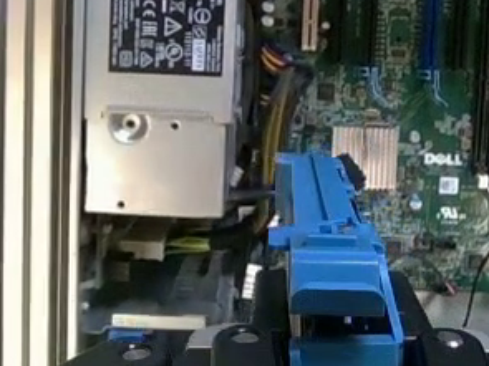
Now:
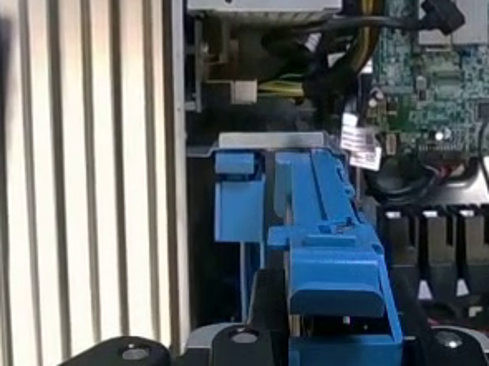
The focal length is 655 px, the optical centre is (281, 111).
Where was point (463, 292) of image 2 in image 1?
out of view
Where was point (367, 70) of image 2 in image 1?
[273, 223]
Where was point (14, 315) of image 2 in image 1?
out of view
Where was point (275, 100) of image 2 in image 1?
[182, 258]
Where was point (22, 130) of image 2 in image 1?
out of view
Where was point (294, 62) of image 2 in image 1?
hidden
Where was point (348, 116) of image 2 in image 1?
[253, 266]
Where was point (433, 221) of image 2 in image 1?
out of view
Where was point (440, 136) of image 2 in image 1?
hidden
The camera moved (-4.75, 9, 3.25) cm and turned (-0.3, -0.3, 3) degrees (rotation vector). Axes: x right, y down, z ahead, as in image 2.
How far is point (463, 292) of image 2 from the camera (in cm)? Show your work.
Same point in image 1: out of view, so can't triangulate
Depth ≈ 34.8 cm
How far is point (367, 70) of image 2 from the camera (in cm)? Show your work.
Same point in image 1: (273, 223)
Lens distortion: small
Corrected for the turn = (273, 223) rotated by (0.3, 0.3, -3) degrees = (282, 220)
Parallax in y = 220 - 70 = 150 px
Pixels from centre = 220 - 111 = 109 px
Depth = (focal length * move down - pixels from centre * move ahead) / parallax = (655 * 9 - 109 * 3.25) / 150 = (5895 - 354.25) / 150 = 5540.75 / 150 = 36.9 cm
